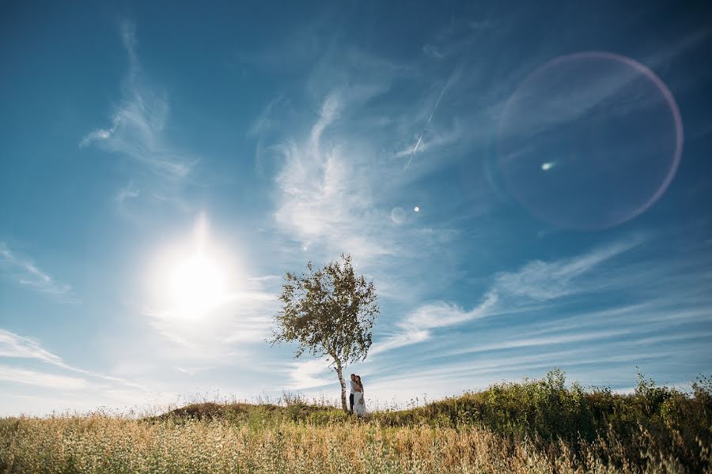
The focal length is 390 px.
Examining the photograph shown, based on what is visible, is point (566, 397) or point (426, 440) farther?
point (566, 397)

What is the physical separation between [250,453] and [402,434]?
4727 mm

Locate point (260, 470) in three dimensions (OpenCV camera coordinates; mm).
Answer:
(-1422, 3488, 5840)

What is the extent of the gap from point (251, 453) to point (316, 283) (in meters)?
23.2

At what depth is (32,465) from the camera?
733 centimetres

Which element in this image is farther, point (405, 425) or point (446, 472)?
point (405, 425)

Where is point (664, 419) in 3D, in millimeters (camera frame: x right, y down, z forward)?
(8904, 5279, 11281)

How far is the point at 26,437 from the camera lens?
424 inches

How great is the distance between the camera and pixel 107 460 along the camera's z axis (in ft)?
23.3

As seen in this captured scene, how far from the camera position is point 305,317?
99.7ft

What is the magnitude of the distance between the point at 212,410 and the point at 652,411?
845 inches

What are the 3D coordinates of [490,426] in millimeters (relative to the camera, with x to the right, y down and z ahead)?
(4531, 6403, 13227)

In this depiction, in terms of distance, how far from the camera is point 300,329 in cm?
3041

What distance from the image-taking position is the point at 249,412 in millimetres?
18984

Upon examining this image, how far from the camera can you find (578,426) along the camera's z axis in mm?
12258

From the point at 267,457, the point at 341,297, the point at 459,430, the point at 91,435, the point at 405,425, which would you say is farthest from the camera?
the point at 341,297

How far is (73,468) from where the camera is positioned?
720 cm

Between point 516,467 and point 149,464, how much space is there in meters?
6.32

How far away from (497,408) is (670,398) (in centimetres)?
598

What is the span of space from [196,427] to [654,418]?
1318 cm

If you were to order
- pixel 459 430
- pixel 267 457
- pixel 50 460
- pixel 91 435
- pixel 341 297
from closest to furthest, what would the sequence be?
pixel 267 457 < pixel 50 460 < pixel 91 435 < pixel 459 430 < pixel 341 297

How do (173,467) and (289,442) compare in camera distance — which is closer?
(173,467)

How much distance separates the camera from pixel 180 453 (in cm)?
675
